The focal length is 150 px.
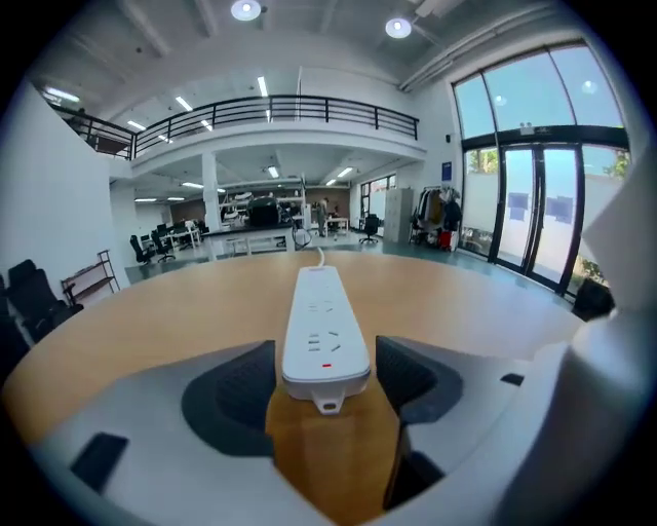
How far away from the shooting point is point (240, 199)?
283.8 centimetres

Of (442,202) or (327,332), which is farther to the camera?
(442,202)

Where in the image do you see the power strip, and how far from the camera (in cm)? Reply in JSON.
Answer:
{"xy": [322, 330], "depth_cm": 10.0}

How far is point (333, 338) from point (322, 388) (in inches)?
1.24

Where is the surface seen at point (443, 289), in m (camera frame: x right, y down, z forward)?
(0.199, 0.043, 0.226)

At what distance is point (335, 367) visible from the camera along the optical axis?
0.08m

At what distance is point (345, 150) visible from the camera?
10.707ft

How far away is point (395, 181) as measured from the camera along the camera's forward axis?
451.4 centimetres

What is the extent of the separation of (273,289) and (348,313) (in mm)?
173

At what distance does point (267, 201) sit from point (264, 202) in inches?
1.13

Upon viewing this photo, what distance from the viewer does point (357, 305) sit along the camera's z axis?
198mm

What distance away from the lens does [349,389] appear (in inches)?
2.92

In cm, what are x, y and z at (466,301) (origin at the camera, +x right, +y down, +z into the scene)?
(21.2, 5.7, 18.6)

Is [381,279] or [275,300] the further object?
[381,279]

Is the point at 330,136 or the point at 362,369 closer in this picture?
the point at 362,369

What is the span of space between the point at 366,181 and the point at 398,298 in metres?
5.62

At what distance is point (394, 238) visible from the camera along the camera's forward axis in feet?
14.39

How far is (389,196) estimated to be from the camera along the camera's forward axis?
14.253 ft
